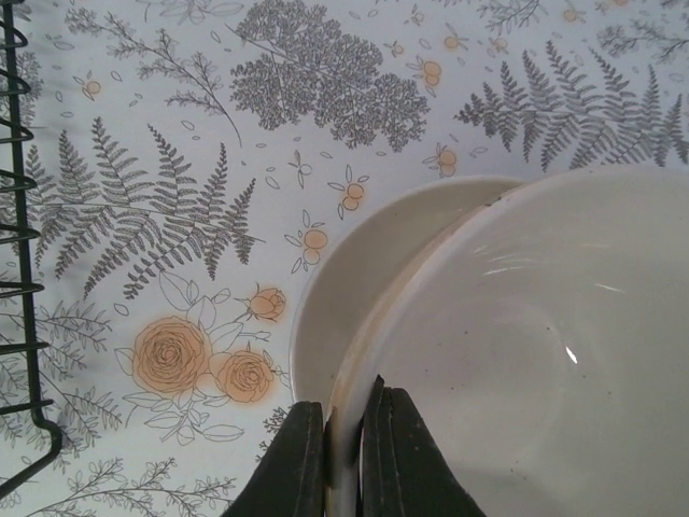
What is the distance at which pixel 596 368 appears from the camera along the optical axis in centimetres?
15.4

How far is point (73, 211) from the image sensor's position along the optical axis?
0.803ft

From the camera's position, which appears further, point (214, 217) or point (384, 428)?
point (214, 217)

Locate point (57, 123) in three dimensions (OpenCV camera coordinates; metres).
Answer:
(-0.162, -0.076, 0.253)

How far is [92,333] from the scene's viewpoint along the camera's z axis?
0.234 m

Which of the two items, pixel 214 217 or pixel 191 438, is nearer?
pixel 191 438

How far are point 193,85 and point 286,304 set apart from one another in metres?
0.140

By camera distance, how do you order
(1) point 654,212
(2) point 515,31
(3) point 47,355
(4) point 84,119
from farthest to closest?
(2) point 515,31, (4) point 84,119, (3) point 47,355, (1) point 654,212

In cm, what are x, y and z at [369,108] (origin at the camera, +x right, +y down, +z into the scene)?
(1.5, -9.1, 28.1)

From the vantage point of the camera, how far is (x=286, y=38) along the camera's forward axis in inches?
11.11

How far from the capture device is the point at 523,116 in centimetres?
29.4

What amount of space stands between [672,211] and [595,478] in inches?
3.54

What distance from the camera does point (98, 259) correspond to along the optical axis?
24.2cm

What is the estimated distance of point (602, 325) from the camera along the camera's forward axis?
14.9 centimetres

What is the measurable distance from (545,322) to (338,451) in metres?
0.097

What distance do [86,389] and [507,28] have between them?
0.331m

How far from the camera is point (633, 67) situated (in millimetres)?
313

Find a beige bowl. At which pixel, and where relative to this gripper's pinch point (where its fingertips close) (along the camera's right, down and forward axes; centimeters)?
(568, 344), offset (7.6, -0.6, 6.0)

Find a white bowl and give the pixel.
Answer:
(353, 276)
